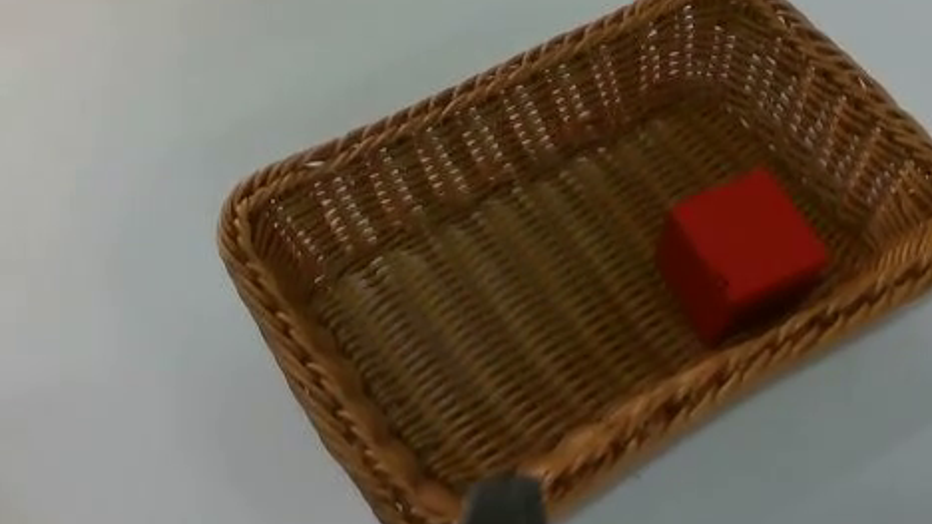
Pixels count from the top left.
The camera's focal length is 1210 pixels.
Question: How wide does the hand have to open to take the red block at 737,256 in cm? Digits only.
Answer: 6.3

